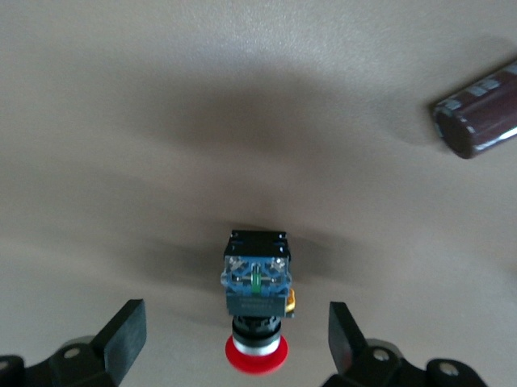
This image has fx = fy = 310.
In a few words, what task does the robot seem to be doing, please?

Reaching to grasp the push-button switch

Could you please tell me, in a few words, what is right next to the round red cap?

A silver ring

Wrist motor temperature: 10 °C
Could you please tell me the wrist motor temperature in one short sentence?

The wrist motor temperature is 10 °C.

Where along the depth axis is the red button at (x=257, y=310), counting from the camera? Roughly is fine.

About 0.17 m

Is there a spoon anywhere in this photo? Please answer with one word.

No

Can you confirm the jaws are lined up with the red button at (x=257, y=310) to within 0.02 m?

Yes

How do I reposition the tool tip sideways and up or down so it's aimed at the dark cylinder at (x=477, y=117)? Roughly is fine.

0.10 m to the right, then 0.10 m up

